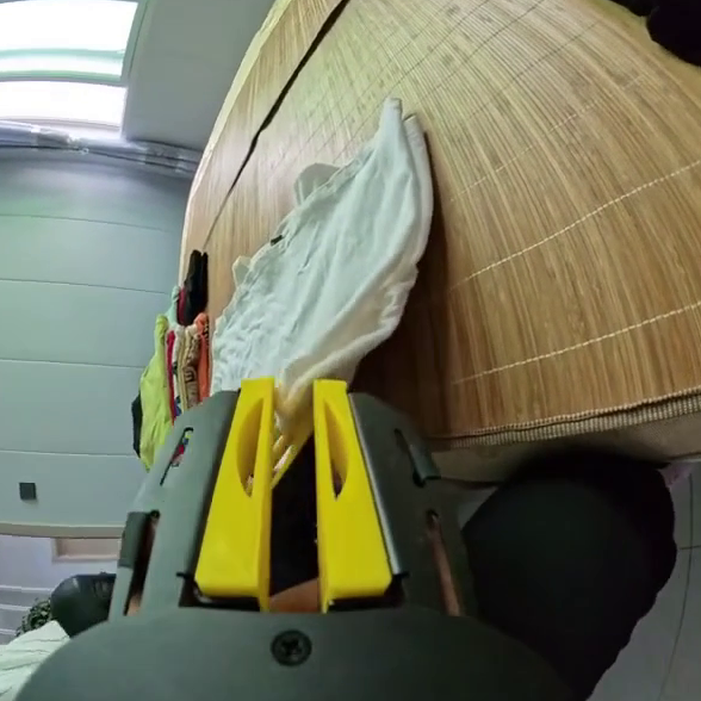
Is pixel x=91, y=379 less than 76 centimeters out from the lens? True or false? false
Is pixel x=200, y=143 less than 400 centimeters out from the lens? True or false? true
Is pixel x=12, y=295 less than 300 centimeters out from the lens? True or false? true
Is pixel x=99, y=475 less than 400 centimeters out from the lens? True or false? true
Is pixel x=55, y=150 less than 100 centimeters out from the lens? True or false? false
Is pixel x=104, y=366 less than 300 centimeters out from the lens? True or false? true
